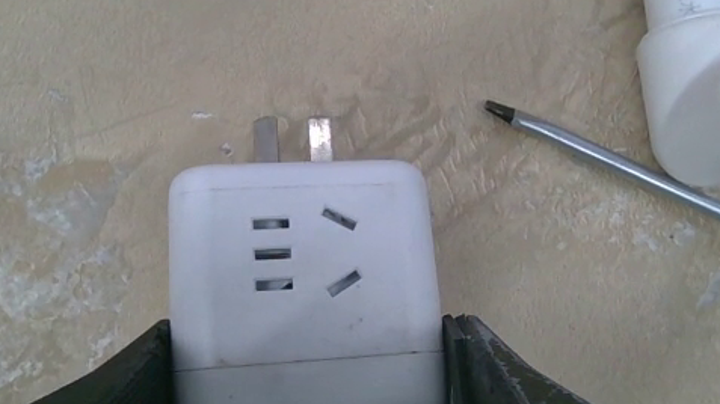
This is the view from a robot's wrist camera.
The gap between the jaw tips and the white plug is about 1.9 cm.
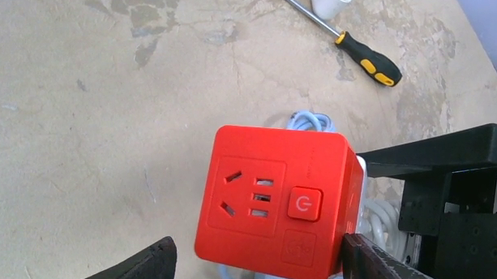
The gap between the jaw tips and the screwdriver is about 37.1 cm.
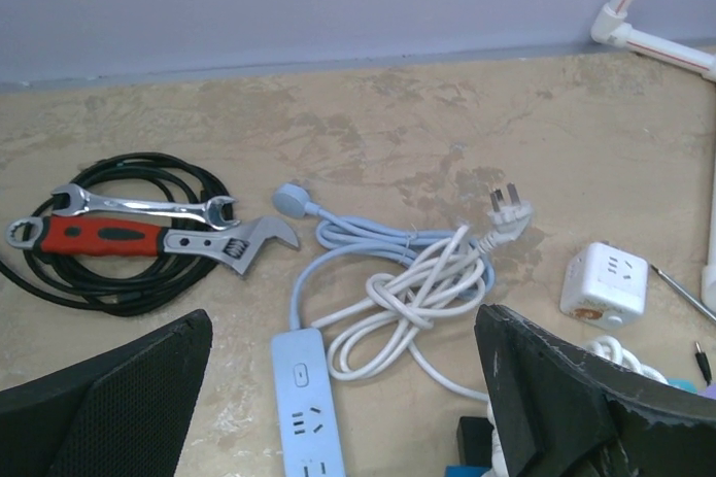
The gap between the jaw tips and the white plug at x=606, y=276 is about 32.7 cm.
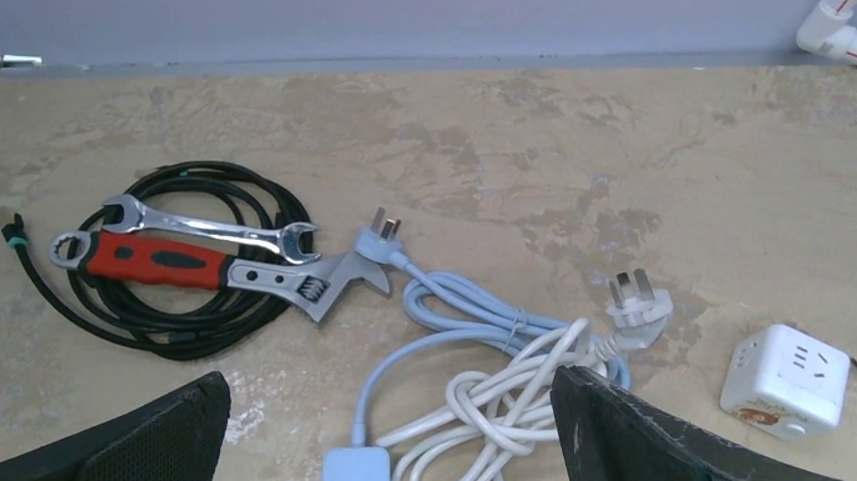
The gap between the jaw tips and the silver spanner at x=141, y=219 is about 35.1 cm.
